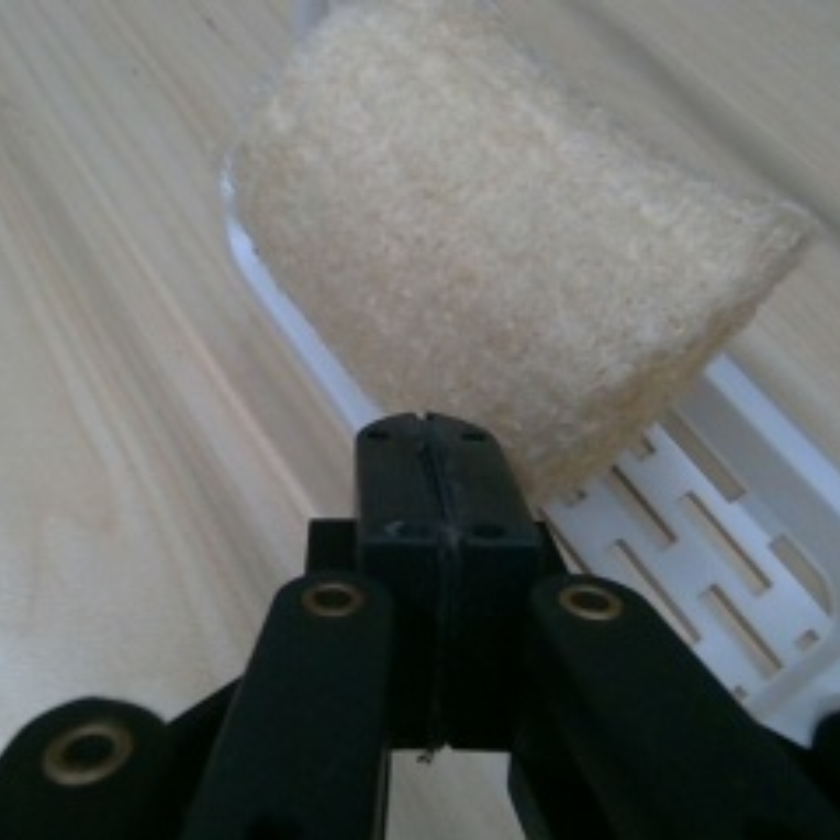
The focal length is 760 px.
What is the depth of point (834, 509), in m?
0.137
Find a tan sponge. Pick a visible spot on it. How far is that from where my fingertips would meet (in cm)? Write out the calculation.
Where the fingertips would meet: pixel (402, 464), depth: about 11.2 cm
Tan sponge: pixel (512, 246), depth: about 10.2 cm
Forward = object depth - fingertip depth = 10.2 - 11.2 = -1.0 cm
Right of the fingertips: about 1.4 cm
Down from the fingertips: about -3.0 cm
Total distance = sqrt(forward^2 + right^2 + down^2) = sqrt((-1.0)^2 + 1.4^2 + (-3.0)^2) = 3.5 cm
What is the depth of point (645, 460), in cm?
15.2
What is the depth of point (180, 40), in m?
0.207
